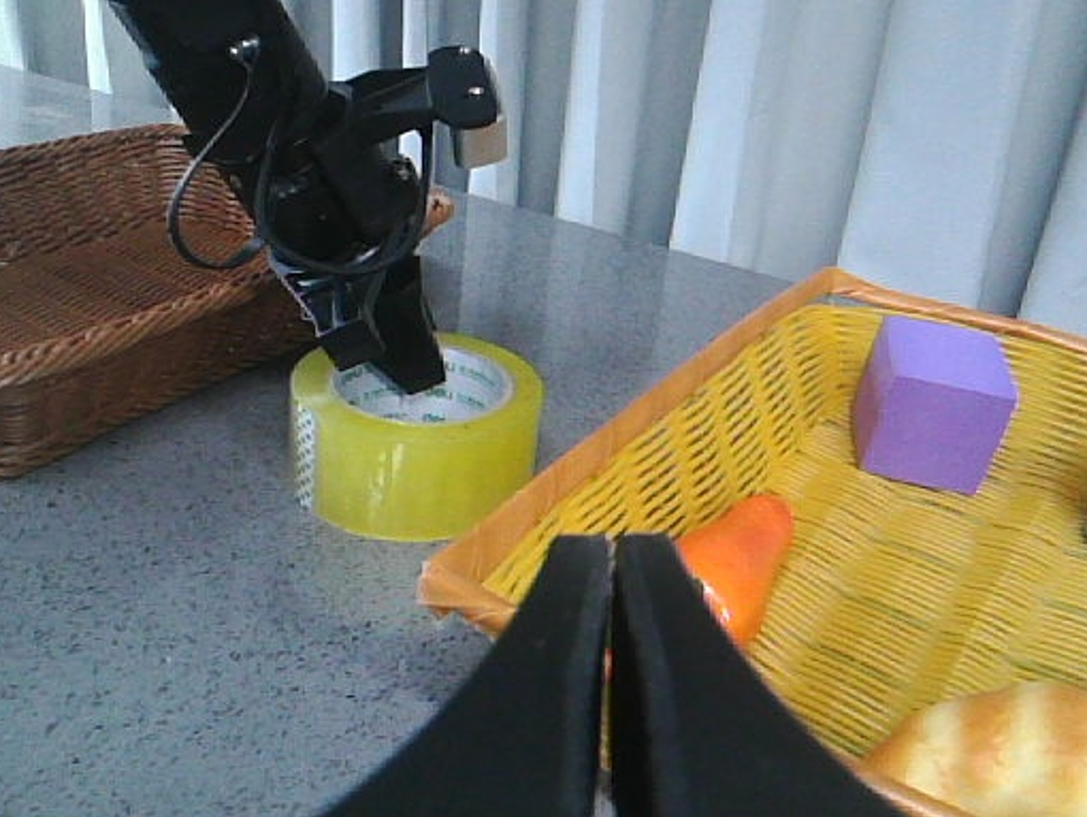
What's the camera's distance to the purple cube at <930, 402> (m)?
0.493 m, roughly.
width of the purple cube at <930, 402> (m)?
The purple cube at <930, 402>: about 0.077 m.
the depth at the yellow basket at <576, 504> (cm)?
About 36.1 cm from the camera.
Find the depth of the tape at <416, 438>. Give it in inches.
The tape at <416, 438> sits about 16.9 in away.
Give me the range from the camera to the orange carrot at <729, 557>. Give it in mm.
It's 380 mm away.
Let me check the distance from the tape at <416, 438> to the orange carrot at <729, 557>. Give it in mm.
It comes to 138 mm.
